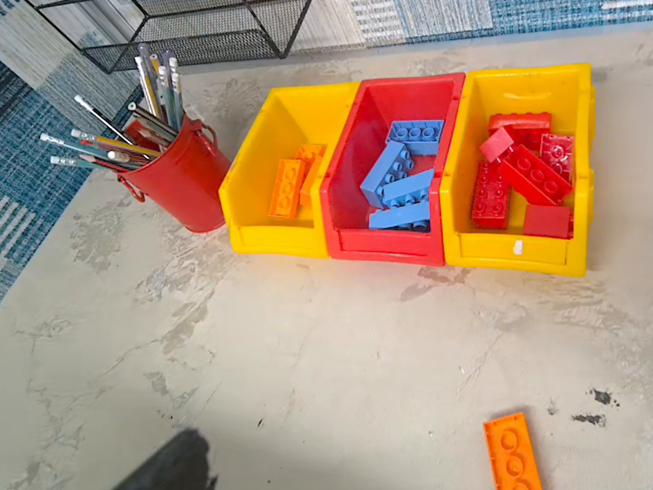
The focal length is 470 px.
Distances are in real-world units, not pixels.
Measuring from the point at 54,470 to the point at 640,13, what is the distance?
78.4cm

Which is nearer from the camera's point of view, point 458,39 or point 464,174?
point 464,174

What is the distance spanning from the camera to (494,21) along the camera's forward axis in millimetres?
575

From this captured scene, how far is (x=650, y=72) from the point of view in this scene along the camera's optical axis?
1.392 feet

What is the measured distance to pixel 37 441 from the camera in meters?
0.58

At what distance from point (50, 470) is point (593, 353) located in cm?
52.3

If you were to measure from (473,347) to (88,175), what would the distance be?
0.73 meters

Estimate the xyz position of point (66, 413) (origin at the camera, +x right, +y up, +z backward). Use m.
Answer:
(-0.256, -0.160, -0.578)

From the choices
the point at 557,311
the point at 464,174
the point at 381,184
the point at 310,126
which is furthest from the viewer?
the point at 310,126

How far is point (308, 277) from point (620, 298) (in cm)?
30.5

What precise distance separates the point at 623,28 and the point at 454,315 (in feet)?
1.29

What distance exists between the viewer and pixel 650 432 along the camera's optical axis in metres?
0.30

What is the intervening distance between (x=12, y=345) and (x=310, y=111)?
1.462 ft

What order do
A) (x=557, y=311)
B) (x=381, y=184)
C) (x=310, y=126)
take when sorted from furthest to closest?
(x=310, y=126), (x=381, y=184), (x=557, y=311)

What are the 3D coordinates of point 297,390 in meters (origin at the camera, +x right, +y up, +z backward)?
(-0.020, -0.122, -0.455)

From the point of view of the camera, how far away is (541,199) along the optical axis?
38.5 cm

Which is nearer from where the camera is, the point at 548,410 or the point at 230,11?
the point at 548,410

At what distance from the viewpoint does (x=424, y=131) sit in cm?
50.1

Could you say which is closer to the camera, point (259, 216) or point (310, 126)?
point (259, 216)

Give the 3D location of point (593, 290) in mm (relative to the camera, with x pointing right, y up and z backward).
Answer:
(225, -37, -359)

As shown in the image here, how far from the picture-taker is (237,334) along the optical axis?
0.52 meters

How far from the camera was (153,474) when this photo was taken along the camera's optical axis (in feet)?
0.30

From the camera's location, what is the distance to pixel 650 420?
0.30m
